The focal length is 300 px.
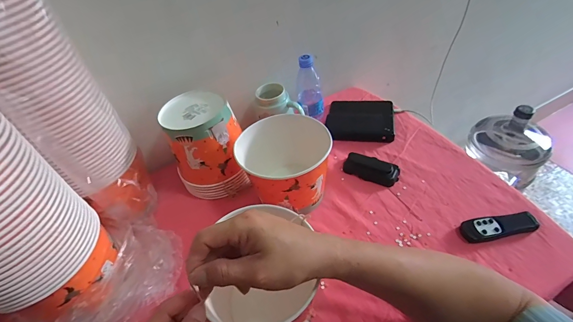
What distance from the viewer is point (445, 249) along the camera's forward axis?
1.587 ft

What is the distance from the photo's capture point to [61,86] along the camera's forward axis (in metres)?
0.389

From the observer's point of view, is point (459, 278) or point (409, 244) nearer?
point (459, 278)

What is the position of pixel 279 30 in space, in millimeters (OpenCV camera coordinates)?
(-14, -283, 639)

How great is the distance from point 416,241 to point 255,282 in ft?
1.100

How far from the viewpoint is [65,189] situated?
0.428 m

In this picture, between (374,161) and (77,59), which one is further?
(374,161)

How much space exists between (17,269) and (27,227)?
5.1 centimetres

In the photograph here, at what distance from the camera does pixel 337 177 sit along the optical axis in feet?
1.988

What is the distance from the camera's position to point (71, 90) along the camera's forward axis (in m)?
0.404

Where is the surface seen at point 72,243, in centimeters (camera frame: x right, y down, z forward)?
(-30.6, 11.8, 42.3)

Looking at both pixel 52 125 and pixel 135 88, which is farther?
pixel 135 88

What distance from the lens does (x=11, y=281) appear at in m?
0.353

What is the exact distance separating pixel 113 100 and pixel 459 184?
26.41 inches

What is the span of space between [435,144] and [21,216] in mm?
718

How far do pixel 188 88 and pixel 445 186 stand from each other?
539 mm

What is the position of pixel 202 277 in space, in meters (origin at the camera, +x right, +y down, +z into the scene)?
(-0.080, 0.112, 0.282)

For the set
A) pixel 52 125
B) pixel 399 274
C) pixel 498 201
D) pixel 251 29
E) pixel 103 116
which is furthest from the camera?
pixel 251 29

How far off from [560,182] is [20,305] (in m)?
2.111

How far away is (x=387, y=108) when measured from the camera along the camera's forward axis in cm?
73.3

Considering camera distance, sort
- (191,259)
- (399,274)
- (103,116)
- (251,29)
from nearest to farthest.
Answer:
1. (191,259)
2. (399,274)
3. (103,116)
4. (251,29)

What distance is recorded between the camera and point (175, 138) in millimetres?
530

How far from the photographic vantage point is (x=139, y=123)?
0.578 meters
